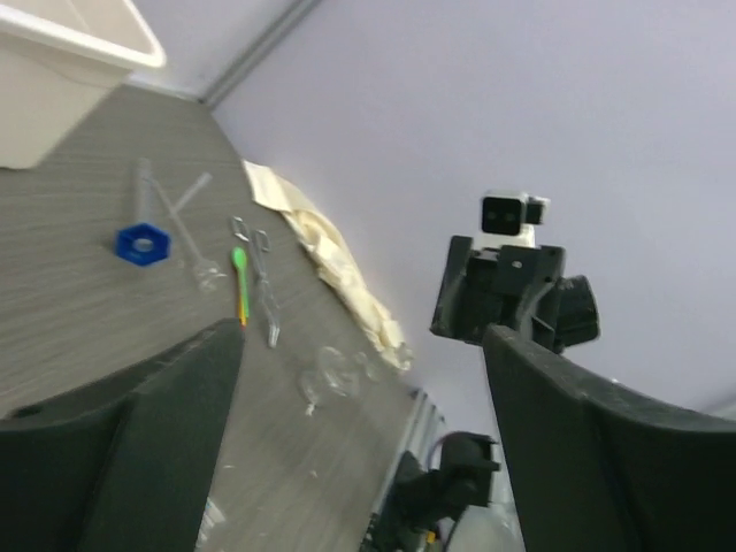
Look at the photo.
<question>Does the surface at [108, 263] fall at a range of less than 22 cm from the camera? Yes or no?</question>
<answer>no</answer>
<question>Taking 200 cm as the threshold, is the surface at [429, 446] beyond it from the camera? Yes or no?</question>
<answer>no</answer>
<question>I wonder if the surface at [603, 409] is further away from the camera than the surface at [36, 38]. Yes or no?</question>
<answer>no</answer>
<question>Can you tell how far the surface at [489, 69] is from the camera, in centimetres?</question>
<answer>about 76.8 cm</answer>
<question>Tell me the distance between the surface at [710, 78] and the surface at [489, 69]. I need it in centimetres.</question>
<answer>about 33.3 cm</answer>
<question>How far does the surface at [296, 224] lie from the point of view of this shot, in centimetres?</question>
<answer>about 86.3 cm</answer>
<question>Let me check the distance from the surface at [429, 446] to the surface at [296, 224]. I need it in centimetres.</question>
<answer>about 47.6 cm</answer>
